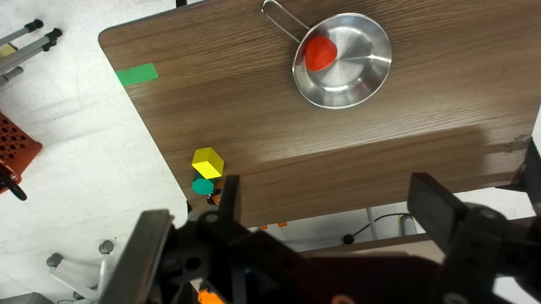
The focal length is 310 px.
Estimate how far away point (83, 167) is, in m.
1.407
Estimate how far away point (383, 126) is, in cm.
51.0
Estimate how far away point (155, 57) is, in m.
0.441
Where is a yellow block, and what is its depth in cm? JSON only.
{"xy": [207, 163], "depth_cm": 51.0}
